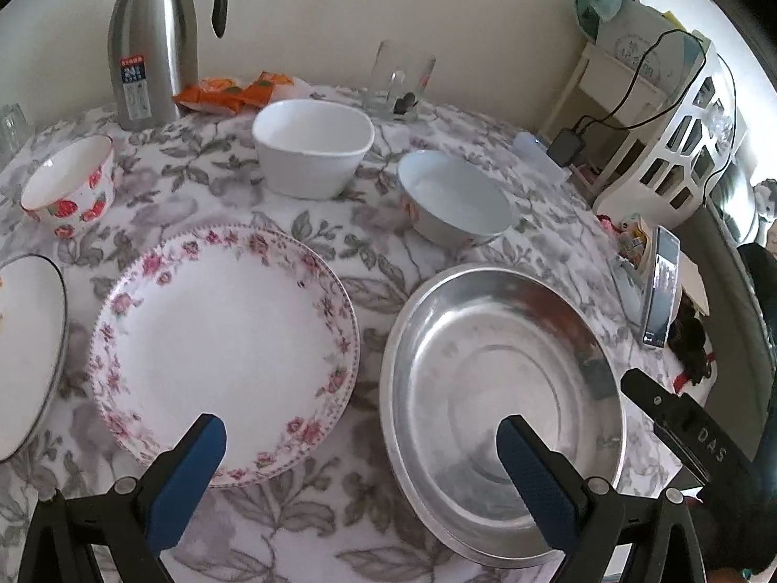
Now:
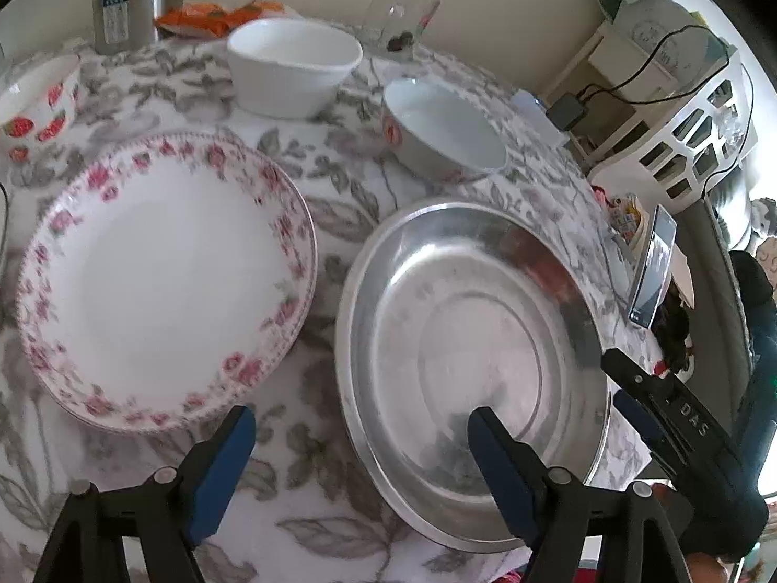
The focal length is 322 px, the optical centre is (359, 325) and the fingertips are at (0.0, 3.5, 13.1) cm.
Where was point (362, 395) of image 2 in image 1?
[404, 443]
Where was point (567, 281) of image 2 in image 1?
[578, 323]
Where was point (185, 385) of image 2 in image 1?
[255, 445]
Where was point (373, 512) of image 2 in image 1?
[418, 541]
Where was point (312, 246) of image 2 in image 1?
[353, 324]
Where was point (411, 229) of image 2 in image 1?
[435, 297]
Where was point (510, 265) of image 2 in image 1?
[524, 316]
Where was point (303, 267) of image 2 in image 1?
[347, 342]
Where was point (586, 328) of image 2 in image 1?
[598, 363]
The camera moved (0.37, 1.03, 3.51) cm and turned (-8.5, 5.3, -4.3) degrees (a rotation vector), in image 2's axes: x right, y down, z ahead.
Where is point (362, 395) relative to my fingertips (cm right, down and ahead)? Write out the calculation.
In image 1: (404, 443)
Lens distortion: small
Without the rotation = (404, 443) rotated by (8.5, -5.3, 4.3) degrees = (366, 392)
Shift in x = 366 - 362 = 4 px, too small to triangulate
Estimated depth ≈ 17.3 cm
Right of the camera = (x - centre x) * depth / focal length = (362 - 359) * 17.3 / 322 = 0.2 cm
Down from the camera = (y - centre y) * depth / focal length = (395 - 325) * 17.3 / 322 = 3.8 cm
From the fingertips = (right, down, depth) - fingertips = (0.2, 3.8, 17.3) - (0.0, 3.5, 13.1) = (0.2, 0.3, 4.2) cm
Would the fingertips close on that exact spot? no
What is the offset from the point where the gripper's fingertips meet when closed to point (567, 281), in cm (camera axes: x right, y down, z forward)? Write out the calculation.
In image 1: (578, 323)
Lens distortion: too large to triangulate
Estimated depth ≈ 23.1 cm
Right of the camera ≈ 17.7 cm
Down from the camera ≈ -3.8 cm
From the fingertips = (right, down, depth) - fingertips = (17.7, -3.8, 23.1) - (0.0, 3.5, 13.1) = (17.7, -7.3, 10.0) cm
Would the fingertips close on that exact spot? no
